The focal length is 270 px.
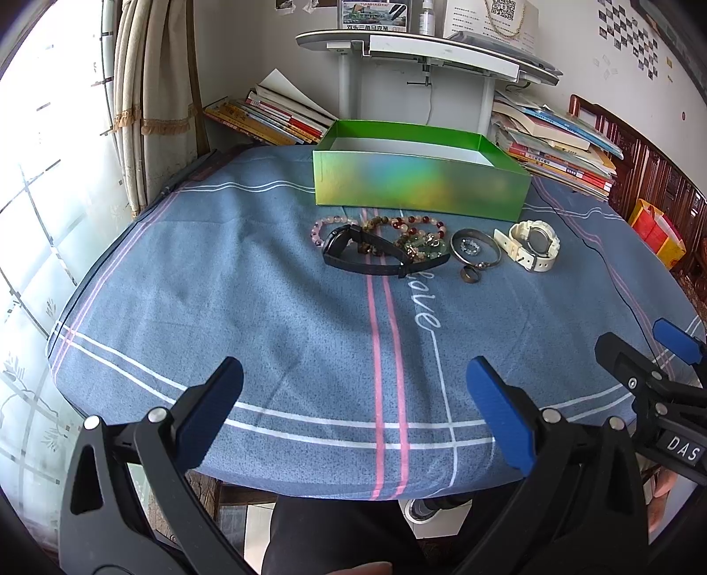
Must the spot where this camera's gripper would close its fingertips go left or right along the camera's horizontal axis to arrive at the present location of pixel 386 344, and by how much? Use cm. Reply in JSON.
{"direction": "right", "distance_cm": 2.4}

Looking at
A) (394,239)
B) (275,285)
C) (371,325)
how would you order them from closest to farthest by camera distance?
1. (371,325)
2. (275,285)
3. (394,239)

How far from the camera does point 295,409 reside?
6.02 inches

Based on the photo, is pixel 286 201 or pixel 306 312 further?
pixel 286 201

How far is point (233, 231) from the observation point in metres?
0.29

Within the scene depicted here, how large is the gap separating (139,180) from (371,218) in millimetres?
381

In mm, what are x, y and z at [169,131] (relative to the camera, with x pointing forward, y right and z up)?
(330, -312, 254)

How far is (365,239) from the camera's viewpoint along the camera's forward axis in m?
0.25

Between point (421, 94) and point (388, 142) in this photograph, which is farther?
point (421, 94)

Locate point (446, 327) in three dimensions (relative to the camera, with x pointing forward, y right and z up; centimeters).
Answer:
(20.1, 7.2, -3.6)

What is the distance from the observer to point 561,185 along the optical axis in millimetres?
436

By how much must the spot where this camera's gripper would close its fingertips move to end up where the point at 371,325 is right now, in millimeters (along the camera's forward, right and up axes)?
(71, 14, 1)

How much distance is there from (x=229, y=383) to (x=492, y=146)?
0.48 m

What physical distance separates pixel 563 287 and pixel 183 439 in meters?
0.33

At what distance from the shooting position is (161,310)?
0.20m

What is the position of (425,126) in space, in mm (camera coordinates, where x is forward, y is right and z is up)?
(417, 129, 275)

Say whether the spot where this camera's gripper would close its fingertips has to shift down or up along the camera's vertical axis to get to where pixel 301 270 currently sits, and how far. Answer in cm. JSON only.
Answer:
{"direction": "up", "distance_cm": 4.5}

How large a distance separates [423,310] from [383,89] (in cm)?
60.8

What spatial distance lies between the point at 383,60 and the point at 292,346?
672 millimetres

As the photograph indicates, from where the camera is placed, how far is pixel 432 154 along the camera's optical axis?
43.1cm

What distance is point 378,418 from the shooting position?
150mm

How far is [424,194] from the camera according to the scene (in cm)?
30.8

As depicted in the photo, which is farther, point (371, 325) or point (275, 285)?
point (275, 285)

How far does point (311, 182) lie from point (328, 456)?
14.02 inches

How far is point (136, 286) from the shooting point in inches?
8.87

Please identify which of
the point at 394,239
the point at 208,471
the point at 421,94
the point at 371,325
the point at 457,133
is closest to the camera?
the point at 208,471

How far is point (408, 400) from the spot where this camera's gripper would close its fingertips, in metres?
0.06
